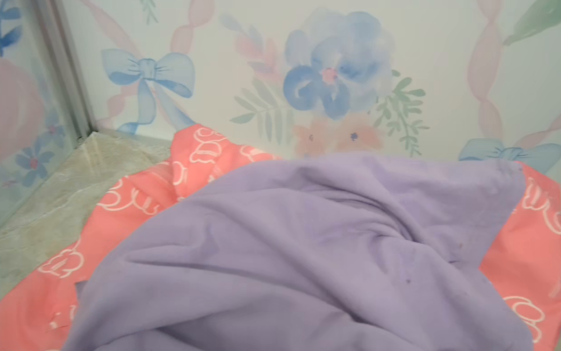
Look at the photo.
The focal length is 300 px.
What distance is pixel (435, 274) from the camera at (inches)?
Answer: 9.1 inches
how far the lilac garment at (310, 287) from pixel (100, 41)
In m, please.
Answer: 0.459 metres
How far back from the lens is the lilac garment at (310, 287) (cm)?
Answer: 18.4 centimetres
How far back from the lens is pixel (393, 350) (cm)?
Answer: 17.2 centimetres
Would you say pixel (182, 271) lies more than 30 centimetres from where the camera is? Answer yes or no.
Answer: no
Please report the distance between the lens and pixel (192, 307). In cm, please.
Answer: 17.3 centimetres
